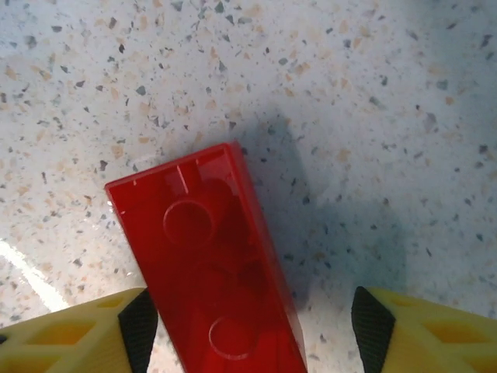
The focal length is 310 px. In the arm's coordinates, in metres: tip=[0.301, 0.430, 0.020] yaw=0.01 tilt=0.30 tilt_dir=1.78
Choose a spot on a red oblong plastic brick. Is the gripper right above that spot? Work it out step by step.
Red oblong plastic brick: pixel (206, 265)
Going straight down, the gripper lands at: (254, 302)
Offset right in the picture ≈ -0.010 m
Offset up in the picture ≈ 0.019 m
Picture right, in the arm's axes = (cos(yaw), sin(yaw)) = (cos(0.01), sin(0.01)) = (1.000, 0.010)
Picture up, in the arm's axes = (-sin(yaw), cos(yaw)) = (-0.010, 1.000)
Move = offset right × picture right + offset up × picture up = -0.010 × (1.000, 0.010) + 0.019 × (-0.010, 1.000) = (-0.010, 0.019) m
Goal = tip + move = (0.301, 0.430) + (-0.010, 0.019) = (0.291, 0.449) m
Length of the move = √((-0.010)² + 0.019²) = 0.021 m
Lined up (within 0.02 m)? 0.021 ≥ 0.02, so no
